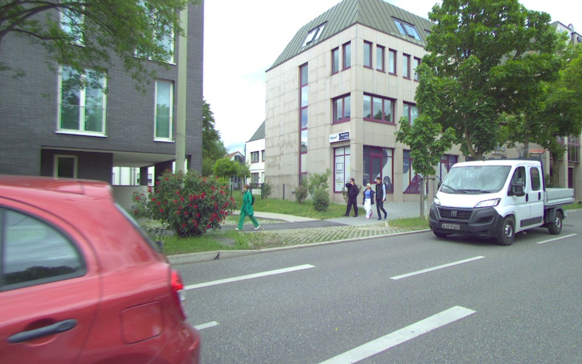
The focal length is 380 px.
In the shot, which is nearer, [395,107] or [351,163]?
[351,163]

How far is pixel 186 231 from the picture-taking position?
9.14 metres

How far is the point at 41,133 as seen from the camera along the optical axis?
48.9 ft

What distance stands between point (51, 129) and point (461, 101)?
17.3 m

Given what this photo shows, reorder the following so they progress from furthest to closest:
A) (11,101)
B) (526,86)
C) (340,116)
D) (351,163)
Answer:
(340,116) → (351,163) → (526,86) → (11,101)

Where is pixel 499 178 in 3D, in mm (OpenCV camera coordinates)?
(6024, -84, 10577)

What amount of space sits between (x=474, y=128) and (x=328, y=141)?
9.94m

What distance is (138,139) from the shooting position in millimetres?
16707

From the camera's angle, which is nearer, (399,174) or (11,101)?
(11,101)

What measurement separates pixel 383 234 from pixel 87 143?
485 inches

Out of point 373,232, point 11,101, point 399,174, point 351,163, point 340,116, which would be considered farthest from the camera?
point 340,116

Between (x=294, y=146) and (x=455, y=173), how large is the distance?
19.3 meters

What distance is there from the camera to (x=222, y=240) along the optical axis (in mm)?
8456

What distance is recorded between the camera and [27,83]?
1473 centimetres

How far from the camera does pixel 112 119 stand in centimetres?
1621

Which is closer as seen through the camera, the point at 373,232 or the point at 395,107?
the point at 373,232

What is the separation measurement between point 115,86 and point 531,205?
15.8 m

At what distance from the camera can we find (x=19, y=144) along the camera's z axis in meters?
14.5

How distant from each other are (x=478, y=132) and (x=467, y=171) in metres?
7.31

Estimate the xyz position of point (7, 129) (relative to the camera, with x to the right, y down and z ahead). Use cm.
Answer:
(-1024, -184, 1438)

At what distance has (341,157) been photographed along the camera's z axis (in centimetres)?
2526

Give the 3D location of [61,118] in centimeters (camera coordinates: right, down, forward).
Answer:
(-902, -241, 1550)

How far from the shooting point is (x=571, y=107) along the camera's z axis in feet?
69.7
